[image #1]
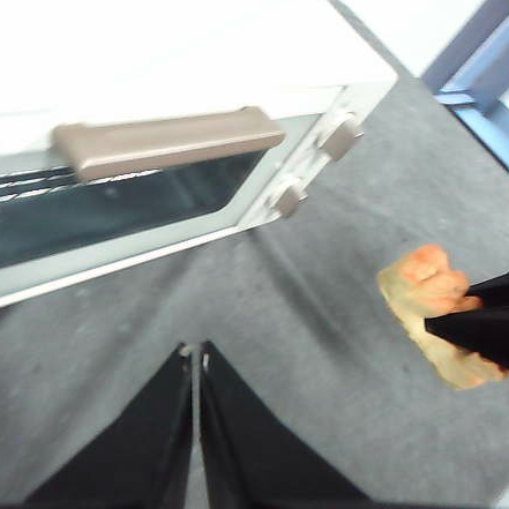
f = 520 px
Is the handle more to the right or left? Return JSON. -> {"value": "left"}
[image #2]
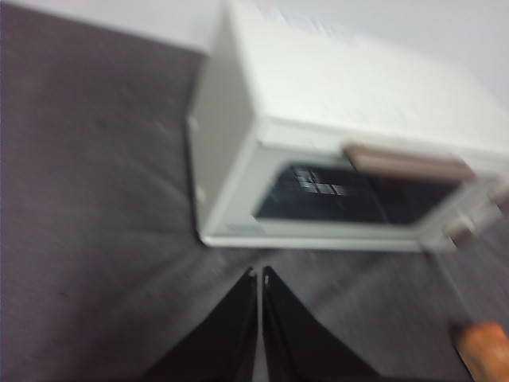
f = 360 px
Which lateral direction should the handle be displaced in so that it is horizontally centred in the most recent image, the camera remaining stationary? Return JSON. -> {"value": "left"}
